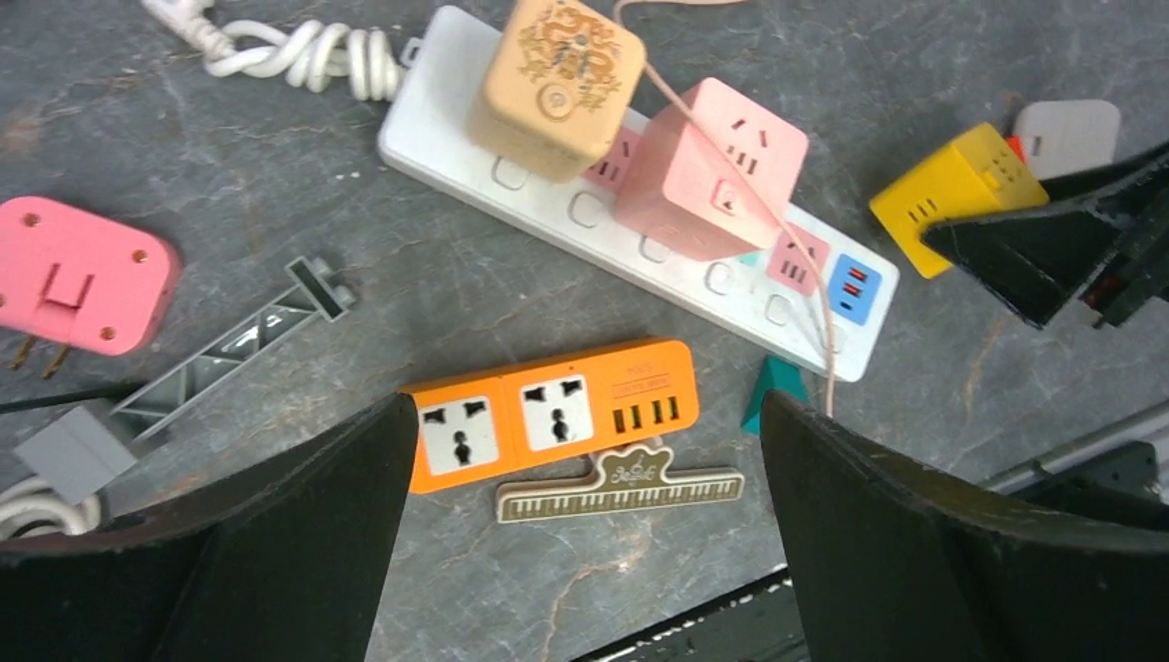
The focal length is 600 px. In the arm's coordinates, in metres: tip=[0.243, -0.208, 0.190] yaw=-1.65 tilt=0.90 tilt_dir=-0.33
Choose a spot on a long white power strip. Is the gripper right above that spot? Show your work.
Long white power strip: at (728, 290)
Going straight down, the gripper lands at: (492, 364)
Gap right in the picture ≈ 0.125 m
Gap up in the picture ≈ 0.039 m
Picture right, in the arm's axes = (cos(yaw), sin(yaw)) = (cos(-1.65), sin(-1.65)) = (-0.079, -0.997)
Picture up, in the arm's axes = (-sin(yaw), cos(yaw)) = (0.997, -0.079)
Move = gap right × picture right + gap up × picture up = 0.125 × (-0.079, -0.997) + 0.039 × (0.997, -0.079) = (0.029, -0.128) m
Goal = tip + move = (0.243, -0.208) + (0.029, -0.128) = (0.272, -0.336) m
Length of the move = √(0.029² + (-0.128)²) = 0.131 m
Lined up (within 0.02 m)? 0.131 ≥ 0.02, so no
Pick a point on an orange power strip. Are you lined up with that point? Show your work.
Orange power strip: at (517, 417)
Going straight down, the gripper lands at: (492, 364)
Gap right in the picture ≈ 0.009 m
Gap up in the picture ≈ -0.025 m
Picture right, in the arm's axes = (cos(yaw), sin(yaw)) = (cos(-1.65), sin(-1.65)) = (-0.079, -0.997)
Picture up, in the arm's axes = (-sin(yaw), cos(yaw)) = (0.997, -0.079)
Move = gap right × picture right + gap up × picture up = 0.009 × (-0.079, -0.997) + (-0.025) × (0.997, -0.079) = (-0.026, -0.007) m
Goal = tip + move = (0.243, -0.208) + (-0.026, -0.007) = (0.217, -0.215) m
Length of the move = √((-0.026)² + (-0.007)²) = 0.027 m
Lined up (within 0.02 m)? 0.027 ≥ 0.02, so no
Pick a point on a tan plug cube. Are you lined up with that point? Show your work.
Tan plug cube: at (565, 68)
Going straight down, the gripper lands at: (492, 364)
Gap right in the picture ≈ 0.017 m
Gap up in the picture ≈ 0.122 m
Picture right, in the arm's axes = (cos(yaw), sin(yaw)) = (cos(-1.65), sin(-1.65)) = (-0.079, -0.997)
Picture up, in the arm's axes = (-sin(yaw), cos(yaw)) = (0.997, -0.079)
Move = gap right × picture right + gap up × picture up = 0.017 × (-0.079, -0.997) + 0.122 × (0.997, -0.079) = (0.120, -0.027) m
Goal = tip + move = (0.243, -0.208) + (0.120, -0.027) = (0.363, -0.235) m
Length of the move = √(0.120² + (-0.027)²) = 0.123 m
Lined up (within 0.02 m)? 0.123 ≥ 0.02, so no
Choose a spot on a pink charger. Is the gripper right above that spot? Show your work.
Pink charger: at (87, 269)
Going straight down, the gripper lands at: (492, 364)
Gap right in the picture ≈ -0.173 m
Gap up in the picture ≈ 0.045 m
Picture right, in the arm's axes = (cos(yaw), sin(yaw)) = (cos(-1.65), sin(-1.65)) = (-0.079, -0.997)
Picture up, in the arm's axes = (-sin(yaw), cos(yaw)) = (0.997, -0.079)
Move = gap right × picture right + gap up × picture up = -0.173 × (-0.079, -0.997) + 0.045 × (0.997, -0.079) = (0.059, 0.169) m
Goal = tip + move = (0.243, -0.208) + (0.059, 0.169) = (0.302, -0.039) m
Length of the move = √(0.059² + 0.169²) = 0.179 m
Lined up (within 0.02 m)? 0.179 ≥ 0.02, so no
